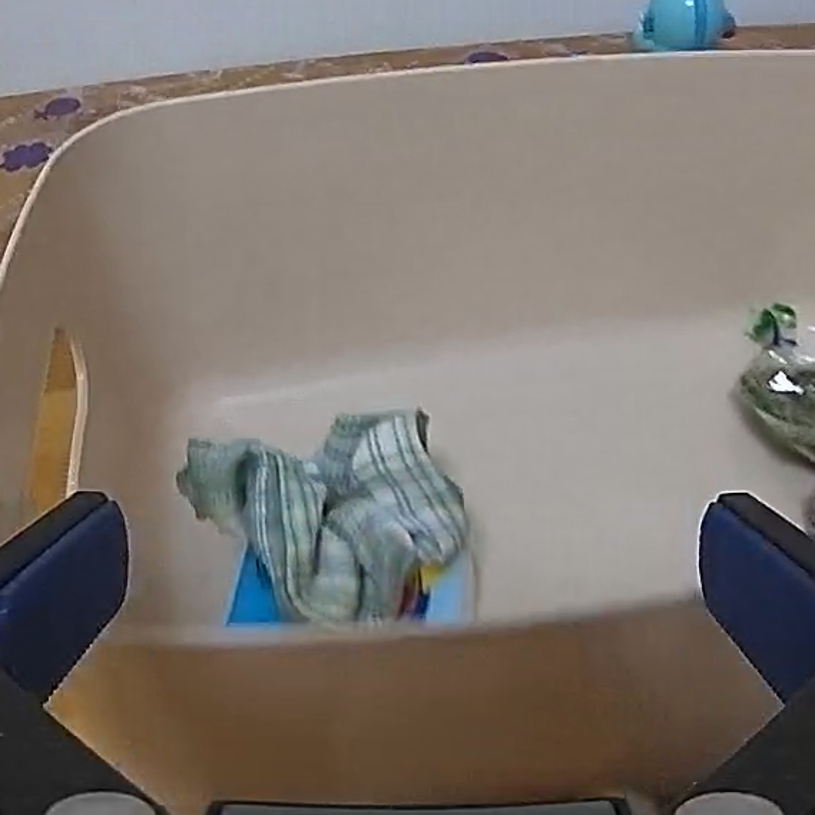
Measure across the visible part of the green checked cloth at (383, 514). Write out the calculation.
Physical span ~ 5.9 cm
Edge pixels: (240, 538), (462, 502)
Apparent span = sqrt((462 - 240)**2 + (538 - 502)**2) = 225 px
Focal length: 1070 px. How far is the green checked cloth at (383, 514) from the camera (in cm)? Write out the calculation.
Distance = focal length * physical span / apparent span = 1070 * 5.9 / 225 = 28.1 cm
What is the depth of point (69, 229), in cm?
29.4
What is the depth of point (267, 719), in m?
0.175
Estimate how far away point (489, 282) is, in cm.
37.3
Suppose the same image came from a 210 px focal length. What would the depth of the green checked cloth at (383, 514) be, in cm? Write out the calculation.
Distance = focal length * physical span / apparent span = 210 * 5.9 / 225 = 5.5 cm
